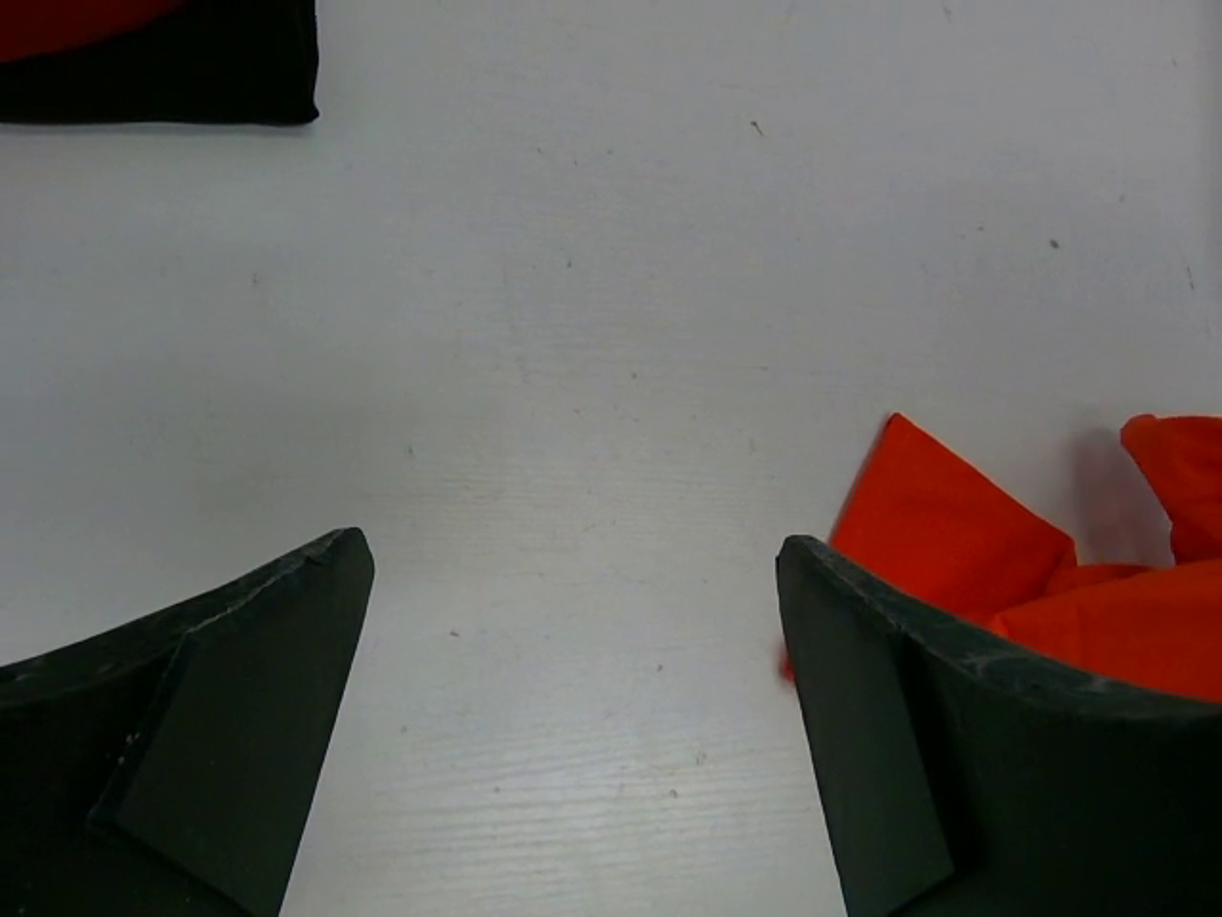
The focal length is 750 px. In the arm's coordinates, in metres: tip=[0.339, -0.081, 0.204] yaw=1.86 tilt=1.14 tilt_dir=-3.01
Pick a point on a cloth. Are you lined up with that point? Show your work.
Cloth: pixel (930, 526)
Spot straight below the gripper: (454, 598)
Offset right in the image ≈ 0.246 m
Offset up in the image ≈ 0.041 m
Image right, in the arm's axes = (cos(yaw), sin(yaw)) = (cos(1.86), sin(1.86)) = (-0.285, 0.958)
Image up, in the arm's axes = (-sin(yaw), cos(yaw)) = (-0.958, -0.285)
Move = offset right × image right + offset up × image up = 0.246 × (-0.285, 0.958) + 0.041 × (-0.958, -0.285) = (-0.109, 0.224) m
Target = tip + move = (0.339, -0.081) + (-0.109, 0.224) = (0.230, 0.143) m
Length of the move = √((-0.109)² + 0.224²) = 0.249 m
Lined up (within 0.02 m)? 0.249 ≥ 0.02, so no
